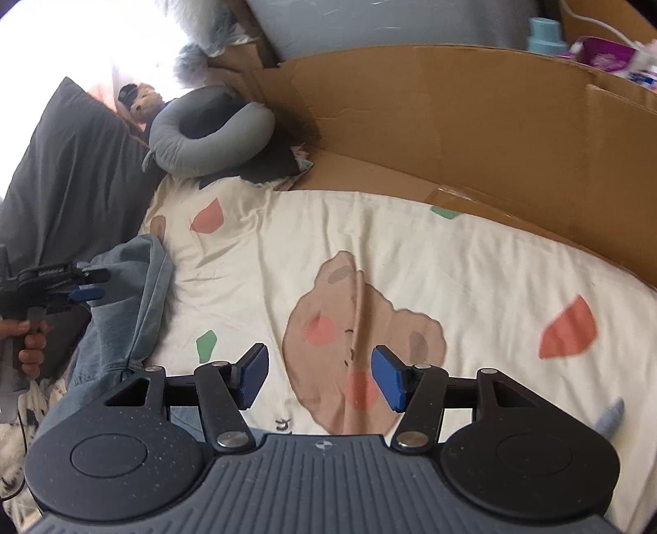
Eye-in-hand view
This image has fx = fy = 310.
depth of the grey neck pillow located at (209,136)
~528 millimeters
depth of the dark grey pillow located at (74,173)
~485 millimeters
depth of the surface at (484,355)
~259 millimeters
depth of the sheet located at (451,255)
~336 millimeters
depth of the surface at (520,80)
~205 millimeters
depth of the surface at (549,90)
~185 millimeters
